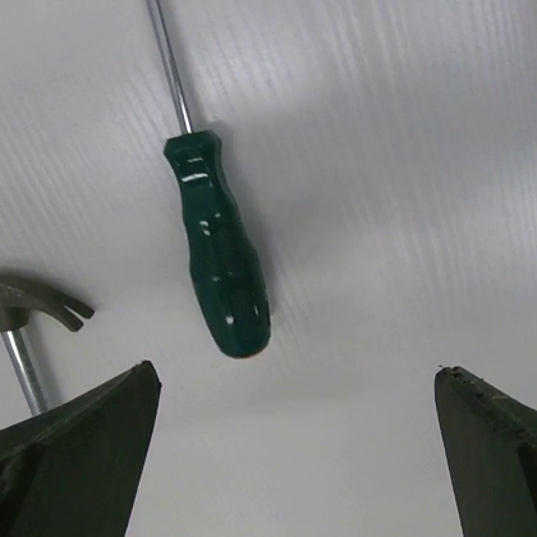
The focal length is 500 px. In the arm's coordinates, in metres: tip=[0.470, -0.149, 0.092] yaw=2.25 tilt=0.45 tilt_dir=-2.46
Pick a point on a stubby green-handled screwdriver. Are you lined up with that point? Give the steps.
Stubby green-handled screwdriver: at (224, 265)
Where the gripper would land: (305, 290)
Error right in the picture ≈ -0.028 m
Error up in the picture ≈ 0.019 m
Picture right, in the arm's axes = (cos(yaw), sin(yaw)) = (cos(2.25), sin(2.25)) = (-0.628, 0.778)
Picture up, in the arm's axes = (-sin(yaw), cos(yaw)) = (-0.778, -0.628)
Move = error right * picture right + error up * picture up = -0.028 * (-0.628, 0.778) + 0.019 * (-0.778, -0.628) = (0.003, -0.034) m
New position = tip + move = (0.470, -0.149) + (0.003, -0.034) = (0.473, -0.183) m
Distance to move = sqrt(0.003^2 + (-0.034)^2) = 0.034 m
Lined up (within 0.02 m)? 0.034 >= 0.02, so no
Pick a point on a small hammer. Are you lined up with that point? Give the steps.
Small hammer: at (3, 301)
Where the gripper would land: (305, 290)
Error right in the picture ≈ -0.120 m
Error up in the picture ≈ 0.002 m
Picture right, in the arm's axes = (cos(yaw), sin(yaw)) = (cos(2.25), sin(2.25)) = (-0.628, 0.778)
Picture up, in the arm's axes = (-sin(yaw), cos(yaw)) = (-0.778, -0.628)
Move = error right * picture right + error up * picture up = -0.120 * (-0.628, 0.778) + 0.002 * (-0.778, -0.628) = (0.074, -0.095) m
New position = tip + move = (0.470, -0.149) + (0.074, -0.095) = (0.544, -0.244) m
Distance to move = sqrt(0.074^2 + (-0.095)^2) = 0.120 m
Lined up (within 0.02 m)? 0.120 >= 0.02, so no
